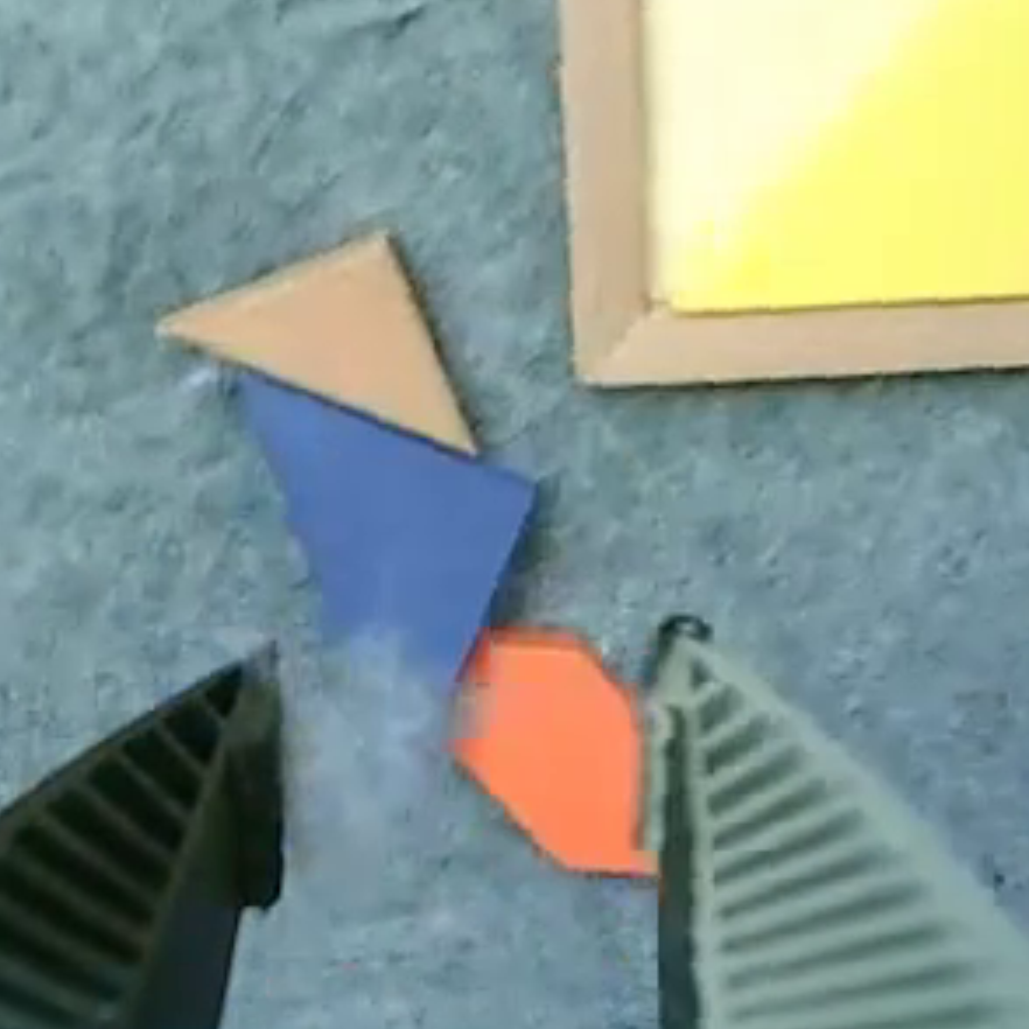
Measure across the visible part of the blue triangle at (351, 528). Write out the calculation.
True size ≈ 2.7 cm
Edges: (322, 604), (391, 428)
Size in pixels = √((391 - 322)² + (604 - 428)²) = 189 px
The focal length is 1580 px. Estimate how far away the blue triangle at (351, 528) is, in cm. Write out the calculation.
Depth = focal length × true size / size in pixels = 1580 × 2.7 / 189 = 22.6 cm
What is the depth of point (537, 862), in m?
0.250
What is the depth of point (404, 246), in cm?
22.1
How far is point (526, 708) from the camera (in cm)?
23.1
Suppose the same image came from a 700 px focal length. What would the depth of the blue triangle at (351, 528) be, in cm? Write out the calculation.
Depth = focal length × true size / size in pixels = 700 × 2.7 / 189 = 10.0 cm
